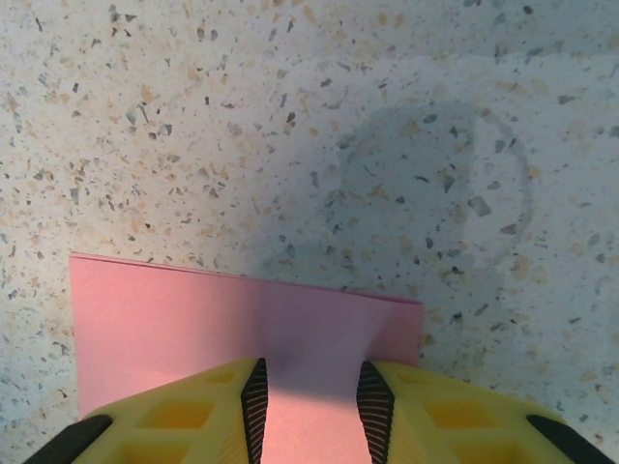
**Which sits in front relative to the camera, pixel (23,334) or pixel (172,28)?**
pixel (172,28)

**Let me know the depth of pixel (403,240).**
8.4 cm

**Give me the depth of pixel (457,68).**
7.5 cm

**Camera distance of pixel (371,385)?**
8.5 cm

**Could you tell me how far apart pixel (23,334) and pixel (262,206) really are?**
8.8 cm

